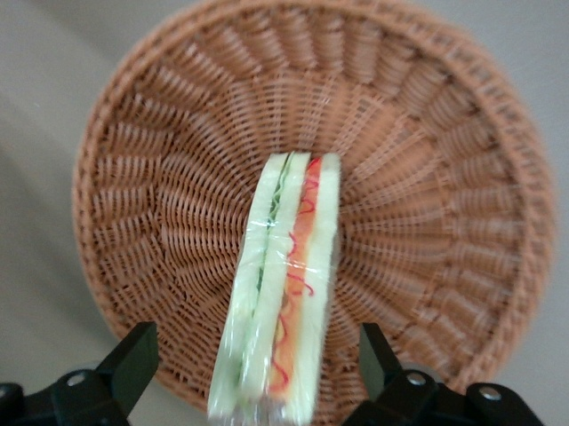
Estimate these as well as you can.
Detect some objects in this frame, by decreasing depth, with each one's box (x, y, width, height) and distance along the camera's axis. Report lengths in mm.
- brown wicker basket: [74, 0, 480, 424], 234 mm
- wrapped sandwich: [208, 153, 132, 273], 164 mm

